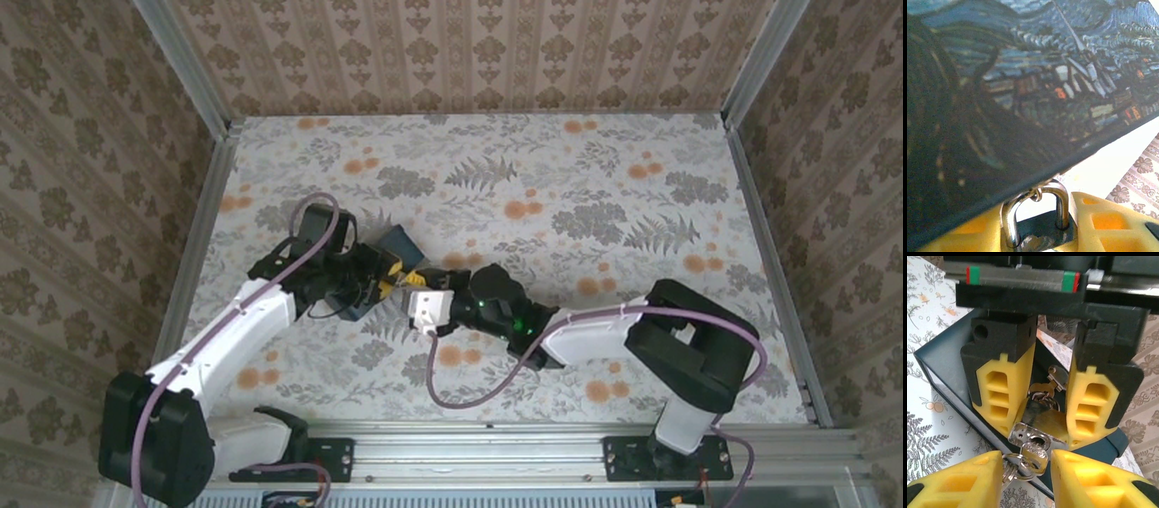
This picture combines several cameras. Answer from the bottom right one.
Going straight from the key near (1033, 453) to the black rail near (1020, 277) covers 8.3 cm.
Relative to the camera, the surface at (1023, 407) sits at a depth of 11.6 cm.
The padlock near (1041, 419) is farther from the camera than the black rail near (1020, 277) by 4.5 cm.
